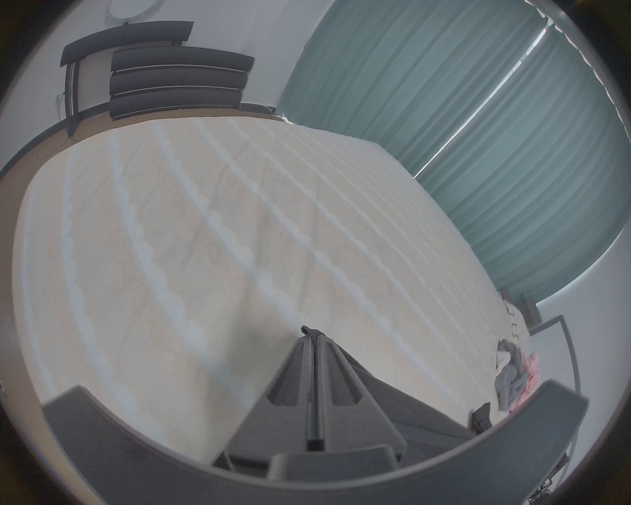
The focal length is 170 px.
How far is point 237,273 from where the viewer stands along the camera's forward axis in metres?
0.146

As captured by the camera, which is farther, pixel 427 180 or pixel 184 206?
pixel 427 180

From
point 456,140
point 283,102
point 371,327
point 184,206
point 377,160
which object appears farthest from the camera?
point 283,102

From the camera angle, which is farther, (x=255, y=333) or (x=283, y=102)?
(x=283, y=102)

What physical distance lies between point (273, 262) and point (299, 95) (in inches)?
81.49

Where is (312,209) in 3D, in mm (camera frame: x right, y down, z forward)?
(-4, -62, 246)

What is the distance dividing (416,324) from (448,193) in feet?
4.383

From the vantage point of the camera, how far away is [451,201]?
1.073m

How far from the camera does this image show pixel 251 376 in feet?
0.355

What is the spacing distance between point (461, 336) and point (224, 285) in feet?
1.477

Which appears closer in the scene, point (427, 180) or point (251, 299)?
point (251, 299)

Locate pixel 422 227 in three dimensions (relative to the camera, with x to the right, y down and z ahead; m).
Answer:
(0.328, -0.077, 0.463)

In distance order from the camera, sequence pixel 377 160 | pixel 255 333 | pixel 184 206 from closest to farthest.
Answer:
1. pixel 255 333
2. pixel 184 206
3. pixel 377 160

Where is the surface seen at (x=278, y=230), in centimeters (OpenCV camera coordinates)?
(-4.2, -2.6, 19.6)

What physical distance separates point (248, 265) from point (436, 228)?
672 millimetres

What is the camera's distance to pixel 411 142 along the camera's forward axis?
106.2 cm

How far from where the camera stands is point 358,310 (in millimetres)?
188

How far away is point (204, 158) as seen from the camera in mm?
201

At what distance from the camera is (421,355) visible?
19.7 cm

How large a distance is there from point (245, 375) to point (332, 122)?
182.0 centimetres

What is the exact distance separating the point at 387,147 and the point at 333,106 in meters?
0.653

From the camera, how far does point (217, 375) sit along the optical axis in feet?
0.317

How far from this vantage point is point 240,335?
0.396ft
